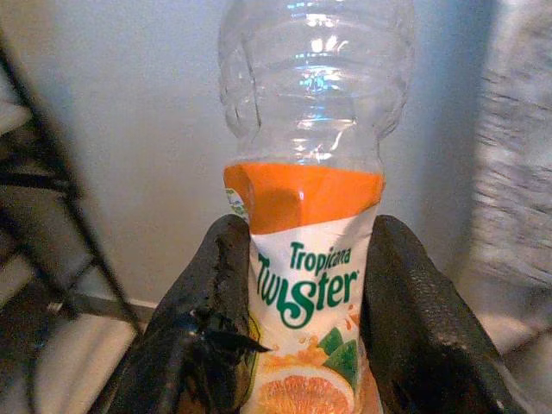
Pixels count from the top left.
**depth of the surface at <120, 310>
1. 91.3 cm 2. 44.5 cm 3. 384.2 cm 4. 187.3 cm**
1.

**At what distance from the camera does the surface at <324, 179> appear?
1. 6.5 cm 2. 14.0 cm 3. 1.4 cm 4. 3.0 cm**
1.

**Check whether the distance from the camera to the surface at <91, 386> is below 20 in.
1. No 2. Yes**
1.

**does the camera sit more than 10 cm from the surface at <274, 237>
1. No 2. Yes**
1.

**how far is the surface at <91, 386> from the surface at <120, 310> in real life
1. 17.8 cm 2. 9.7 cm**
1.

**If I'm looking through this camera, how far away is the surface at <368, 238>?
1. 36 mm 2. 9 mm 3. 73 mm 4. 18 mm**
3.

